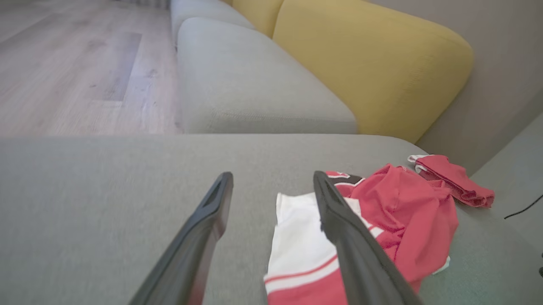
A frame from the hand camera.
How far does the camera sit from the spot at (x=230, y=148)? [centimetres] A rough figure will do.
about 36 cm

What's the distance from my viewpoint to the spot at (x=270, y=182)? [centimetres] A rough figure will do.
about 31 cm

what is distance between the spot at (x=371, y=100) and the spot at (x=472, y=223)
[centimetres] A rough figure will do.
about 49 cm

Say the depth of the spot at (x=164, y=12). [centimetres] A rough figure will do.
about 255 cm

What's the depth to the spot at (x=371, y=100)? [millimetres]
about 740 mm

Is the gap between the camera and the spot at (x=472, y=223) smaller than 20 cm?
no

